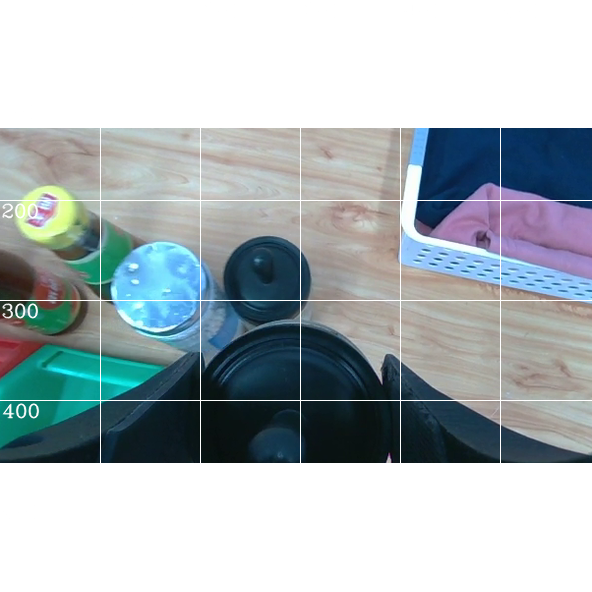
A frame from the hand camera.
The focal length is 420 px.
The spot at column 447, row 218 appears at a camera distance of 0.345 m.
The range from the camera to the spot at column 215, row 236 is 0.422 m.
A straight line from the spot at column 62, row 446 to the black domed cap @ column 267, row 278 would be 0.221 m long.
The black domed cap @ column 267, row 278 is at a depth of 0.286 m.
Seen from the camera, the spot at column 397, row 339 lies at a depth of 0.391 m.
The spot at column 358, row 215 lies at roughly 0.424 m from the camera.
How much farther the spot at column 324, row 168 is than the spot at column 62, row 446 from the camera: 0.369 m.
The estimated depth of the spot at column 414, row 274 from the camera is 0.406 m.
